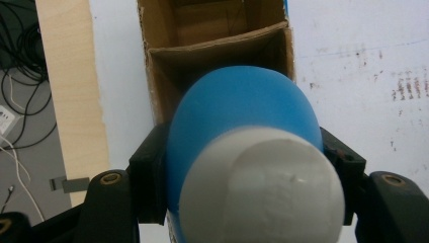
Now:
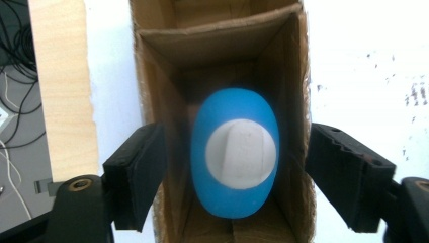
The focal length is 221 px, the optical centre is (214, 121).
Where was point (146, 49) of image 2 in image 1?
[155, 62]
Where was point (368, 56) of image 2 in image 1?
[357, 54]
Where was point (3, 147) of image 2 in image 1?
[11, 147]
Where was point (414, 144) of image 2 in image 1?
[401, 135]
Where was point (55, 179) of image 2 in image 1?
[68, 177]
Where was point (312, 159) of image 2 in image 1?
hidden
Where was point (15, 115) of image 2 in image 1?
[21, 117]
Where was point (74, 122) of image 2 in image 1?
[84, 123]
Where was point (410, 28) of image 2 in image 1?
[396, 27]
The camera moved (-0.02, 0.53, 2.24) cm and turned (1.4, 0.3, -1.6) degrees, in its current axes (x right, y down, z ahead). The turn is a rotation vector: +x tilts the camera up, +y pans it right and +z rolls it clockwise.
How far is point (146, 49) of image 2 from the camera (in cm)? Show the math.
In image 1: (155, 62)
Lens distortion: small
Corrected for the turn = (155, 62) rotated by (-1.4, -0.3, 1.6) degrees = (156, 66)
Disparity in y = 66 − 49 = 17 px
Pixels from centre = 66 − 121 = -55 px
Depth = (focal length × move down − pixels from centre × move ahead) / disparity = (221 × 0.53 − (-55) × 2.24) / 17 = (117.13 − (-123.2)) / 17 = 240.33 / 17 = 14.1 cm
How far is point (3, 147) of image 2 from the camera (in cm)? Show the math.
In image 1: (11, 147)
Lens distortion: small
Corrected for the turn = (11, 147) rotated by (-1.4, -0.3, 1.6) degrees = (8, 147)
Disparity in x = 8 − 3 = 5 px, too small to triangulate
Depth by eye ≈ 101.1 cm
